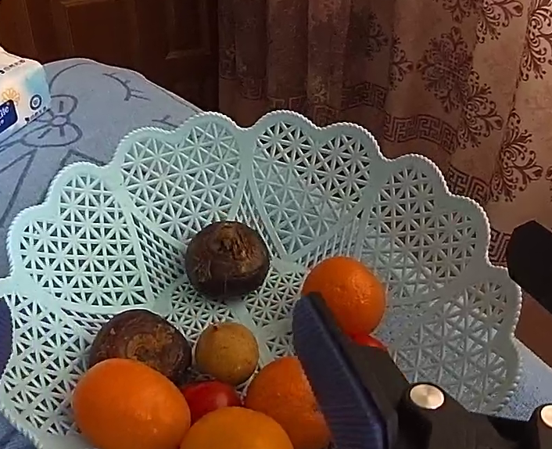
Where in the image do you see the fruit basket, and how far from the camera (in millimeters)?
(430, 220), 231 millimeters

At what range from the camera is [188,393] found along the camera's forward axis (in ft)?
0.567

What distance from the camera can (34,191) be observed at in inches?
11.08

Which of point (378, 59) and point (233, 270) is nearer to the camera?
point (233, 270)

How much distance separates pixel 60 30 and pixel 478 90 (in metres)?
0.878

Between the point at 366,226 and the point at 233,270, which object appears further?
the point at 366,226

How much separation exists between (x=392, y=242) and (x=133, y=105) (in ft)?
0.804

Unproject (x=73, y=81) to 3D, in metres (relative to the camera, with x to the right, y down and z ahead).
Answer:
(-0.180, -0.129, 0.393)

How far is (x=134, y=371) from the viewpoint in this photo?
15.2 centimetres

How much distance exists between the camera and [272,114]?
0.852ft

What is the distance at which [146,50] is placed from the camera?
1.069m

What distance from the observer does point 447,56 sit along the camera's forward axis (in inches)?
29.56

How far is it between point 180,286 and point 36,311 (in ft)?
0.252

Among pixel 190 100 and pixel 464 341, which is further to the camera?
pixel 190 100

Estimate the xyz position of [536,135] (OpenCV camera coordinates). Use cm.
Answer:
(31.5, -9.2, 50.4)

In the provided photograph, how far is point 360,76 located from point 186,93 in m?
0.514

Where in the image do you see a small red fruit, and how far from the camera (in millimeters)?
(212, 393), 172 millimeters

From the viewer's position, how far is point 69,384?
6.78 inches

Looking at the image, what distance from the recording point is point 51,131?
0.338m
